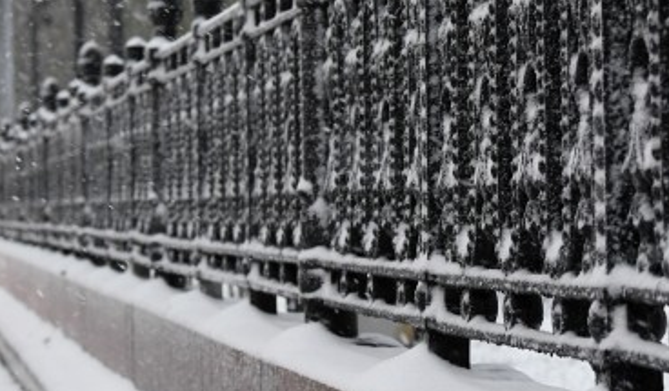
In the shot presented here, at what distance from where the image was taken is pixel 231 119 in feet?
24.6

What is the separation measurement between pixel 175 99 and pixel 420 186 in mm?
4608

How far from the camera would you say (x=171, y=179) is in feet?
30.1

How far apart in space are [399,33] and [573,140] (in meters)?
1.43

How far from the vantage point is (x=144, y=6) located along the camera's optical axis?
3106 cm

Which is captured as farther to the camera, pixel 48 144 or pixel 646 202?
pixel 48 144

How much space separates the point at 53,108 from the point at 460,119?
14684 millimetres

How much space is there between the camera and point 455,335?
4425 mm

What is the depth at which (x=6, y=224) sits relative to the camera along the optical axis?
2312 cm

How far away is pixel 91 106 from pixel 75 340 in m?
2.22

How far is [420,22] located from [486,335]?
1.03 meters

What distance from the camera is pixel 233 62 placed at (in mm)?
7480

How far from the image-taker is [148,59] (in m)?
9.94

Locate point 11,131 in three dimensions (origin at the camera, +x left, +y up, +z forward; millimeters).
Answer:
(5043, 995, 23489)

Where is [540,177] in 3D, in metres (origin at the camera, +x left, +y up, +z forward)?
(-0.52, 0.05, 3.78)

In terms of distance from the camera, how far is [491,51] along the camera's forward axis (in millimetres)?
4078

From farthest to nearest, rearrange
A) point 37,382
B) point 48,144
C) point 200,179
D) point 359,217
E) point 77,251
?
point 48,144
point 77,251
point 37,382
point 200,179
point 359,217

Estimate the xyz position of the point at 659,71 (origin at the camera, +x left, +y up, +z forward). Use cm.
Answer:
(-68, 26, 316)

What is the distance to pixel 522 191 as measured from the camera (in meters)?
3.94

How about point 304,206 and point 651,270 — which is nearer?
point 651,270

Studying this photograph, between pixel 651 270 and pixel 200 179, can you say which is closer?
pixel 651 270

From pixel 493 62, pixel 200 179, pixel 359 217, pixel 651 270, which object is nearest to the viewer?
pixel 651 270

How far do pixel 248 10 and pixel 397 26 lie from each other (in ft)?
7.47
